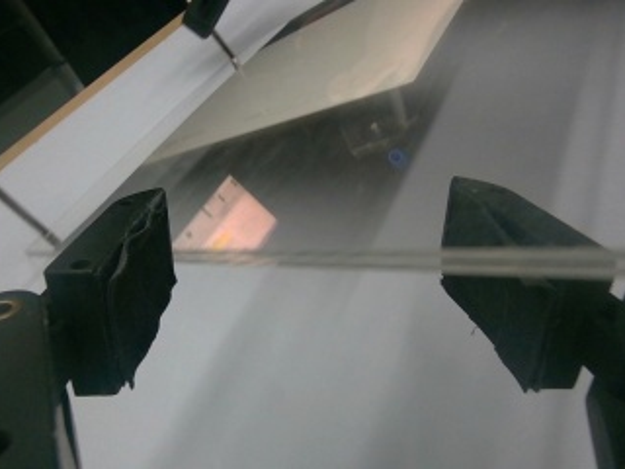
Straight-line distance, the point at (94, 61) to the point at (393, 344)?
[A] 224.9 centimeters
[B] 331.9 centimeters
[A]
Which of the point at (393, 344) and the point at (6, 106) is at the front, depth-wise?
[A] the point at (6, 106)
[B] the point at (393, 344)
[B]
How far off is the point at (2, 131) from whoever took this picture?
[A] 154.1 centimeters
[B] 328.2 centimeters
[A]
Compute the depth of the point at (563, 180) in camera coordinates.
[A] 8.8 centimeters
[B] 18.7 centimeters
[B]
